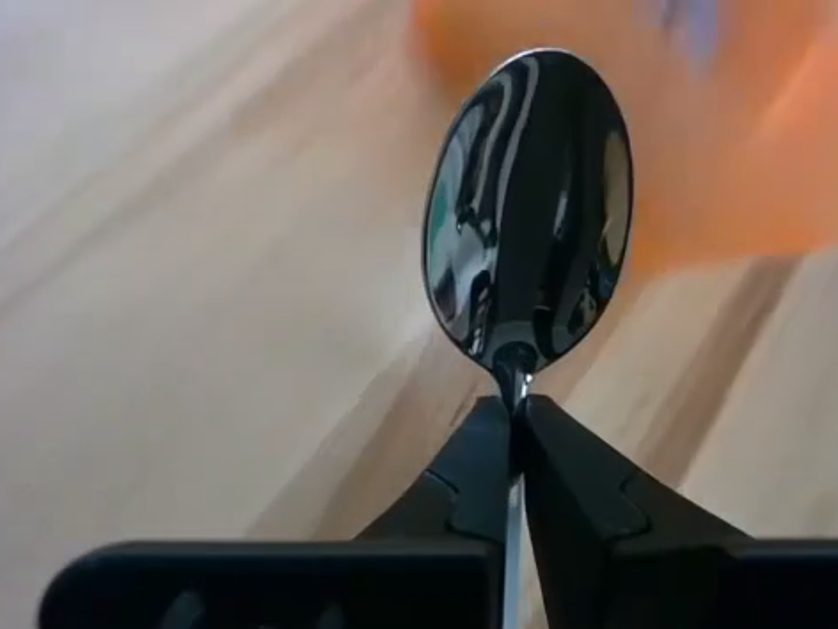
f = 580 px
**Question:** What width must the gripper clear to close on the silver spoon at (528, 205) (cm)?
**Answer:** Approx. 3.9 centimetres.

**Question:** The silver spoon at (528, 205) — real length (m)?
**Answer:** Approx. 0.060 metres.

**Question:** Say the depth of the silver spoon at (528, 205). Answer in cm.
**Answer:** Approx. 10.6 centimetres.

